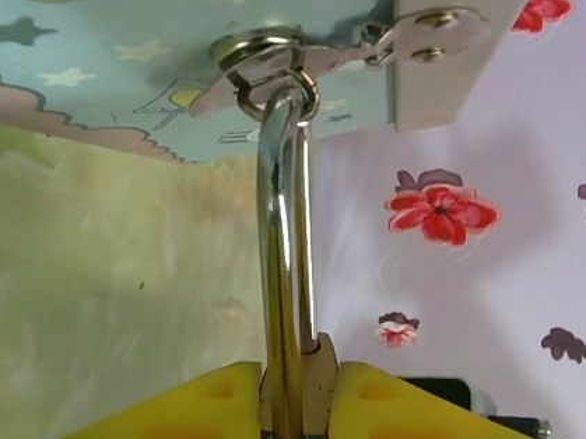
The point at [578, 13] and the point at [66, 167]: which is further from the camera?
Between the point at [578, 13] and the point at [66, 167], the object deeper in the scene is the point at [578, 13].
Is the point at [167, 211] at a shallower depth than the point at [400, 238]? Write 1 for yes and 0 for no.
1
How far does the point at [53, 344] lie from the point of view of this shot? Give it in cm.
In camera coordinates, the point at [53, 344] has a depth of 15.1 cm.
